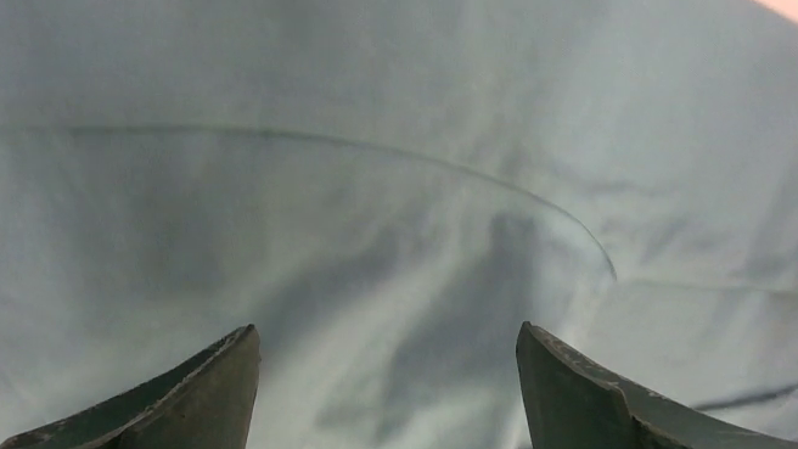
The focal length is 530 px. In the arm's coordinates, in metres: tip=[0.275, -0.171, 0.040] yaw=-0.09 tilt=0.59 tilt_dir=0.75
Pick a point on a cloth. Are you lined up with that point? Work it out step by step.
Cloth: at (377, 167)
Going straight down, the gripper lands at: (348, 289)
Gap right in the image ≈ 0.011 m
Gap up in the image ≈ 0.041 m
Image right, in the arm's axes = (cos(yaw), sin(yaw)) = (cos(-0.09), sin(-0.09)) = (0.996, -0.090)
Image up, in the arm's axes = (-sin(yaw), cos(yaw)) = (0.090, 0.996)
Move = gap right × image right + gap up × image up = 0.011 × (0.996, -0.090) + 0.041 × (0.090, 0.996) = (0.015, 0.040) m
Target = tip + move = (0.275, -0.171) + (0.015, 0.040) = (0.290, -0.131) m
Distance to move = √(0.015² + 0.040²) = 0.043 m
Lined up (within 0.02 m)? 0.043 ≥ 0.02, so no
